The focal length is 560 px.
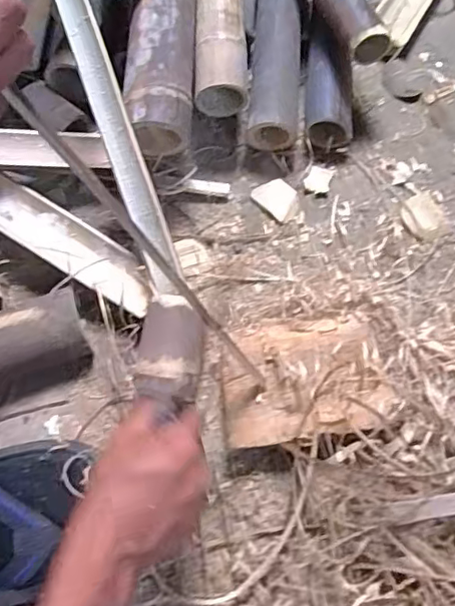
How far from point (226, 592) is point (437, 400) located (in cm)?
26.1

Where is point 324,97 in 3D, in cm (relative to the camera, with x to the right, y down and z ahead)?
(12.6, -26.7, 68.5)

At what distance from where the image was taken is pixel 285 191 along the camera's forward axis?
2.290ft

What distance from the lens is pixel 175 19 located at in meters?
0.63

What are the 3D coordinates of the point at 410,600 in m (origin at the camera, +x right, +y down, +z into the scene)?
(0.153, 0.239, 0.531)

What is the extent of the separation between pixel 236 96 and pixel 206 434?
38.2cm

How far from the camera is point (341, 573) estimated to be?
55.7cm

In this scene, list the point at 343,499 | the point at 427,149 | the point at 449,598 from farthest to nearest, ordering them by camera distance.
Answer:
the point at 427,149 → the point at 343,499 → the point at 449,598

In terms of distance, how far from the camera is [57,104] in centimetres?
73.2

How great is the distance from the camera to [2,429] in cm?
62.7

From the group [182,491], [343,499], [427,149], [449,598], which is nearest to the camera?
[182,491]

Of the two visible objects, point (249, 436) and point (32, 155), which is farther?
point (32, 155)

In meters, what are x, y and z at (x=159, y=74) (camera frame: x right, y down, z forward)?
(-0.078, -0.263, 0.601)

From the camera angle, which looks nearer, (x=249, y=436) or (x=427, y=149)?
(x=249, y=436)

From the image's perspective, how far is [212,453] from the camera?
2.007 ft

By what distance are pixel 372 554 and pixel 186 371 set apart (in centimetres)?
22.9

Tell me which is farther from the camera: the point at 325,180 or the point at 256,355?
the point at 325,180

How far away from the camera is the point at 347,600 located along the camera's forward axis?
55.1 centimetres

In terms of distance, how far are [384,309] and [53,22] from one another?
58.7 centimetres

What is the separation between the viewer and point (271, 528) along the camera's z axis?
1.923 feet

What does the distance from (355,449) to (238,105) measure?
1.309 feet

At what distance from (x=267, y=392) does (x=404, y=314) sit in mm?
180

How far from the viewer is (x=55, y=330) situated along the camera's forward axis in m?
0.59
